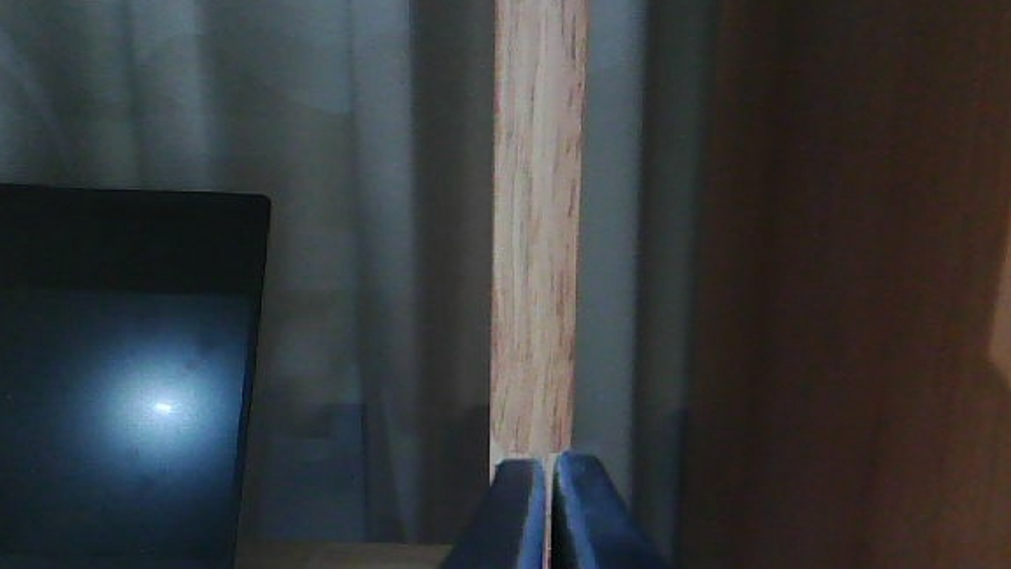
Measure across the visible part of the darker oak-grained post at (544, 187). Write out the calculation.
Physical size ≈ 1.8 cm
Opposite edges: (493, 186), (579, 188)
Size in the image = √((579 - 493)² + (188 - 186)²) = 86 px
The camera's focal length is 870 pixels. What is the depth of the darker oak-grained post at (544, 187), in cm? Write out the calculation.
Distance from the camera = focal length · physical size / size in the image = 870 · 1.8 / 86 = 18.2 cm
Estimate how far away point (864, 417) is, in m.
0.388
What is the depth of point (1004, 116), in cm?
29.8
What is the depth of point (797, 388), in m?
0.467
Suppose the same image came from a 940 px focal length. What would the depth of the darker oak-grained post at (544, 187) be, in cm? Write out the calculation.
Distance from the camera = focal length · physical size / size in the image = 940 · 1.8 / 86 = 19.7 cm
